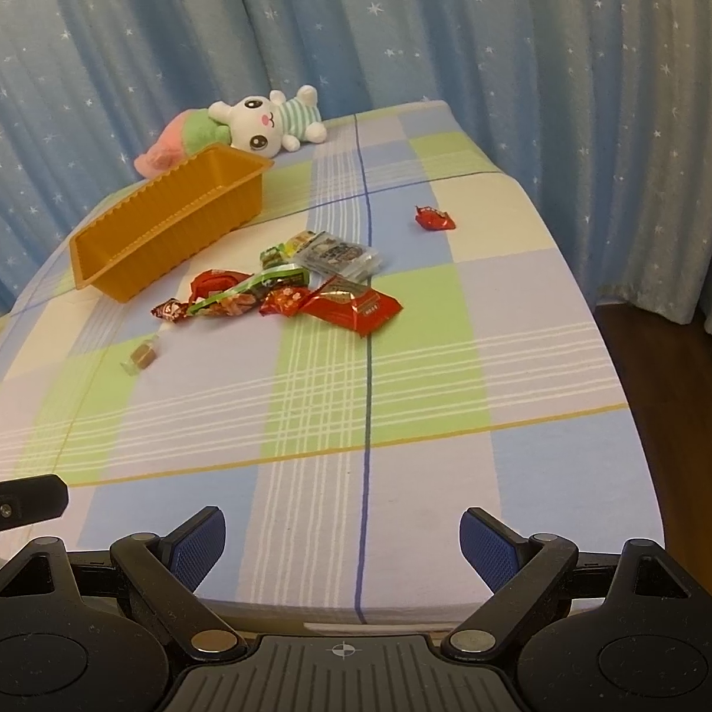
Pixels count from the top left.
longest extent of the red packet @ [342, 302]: 5.9cm
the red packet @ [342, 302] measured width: 3.6cm
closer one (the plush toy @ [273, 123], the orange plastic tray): The orange plastic tray
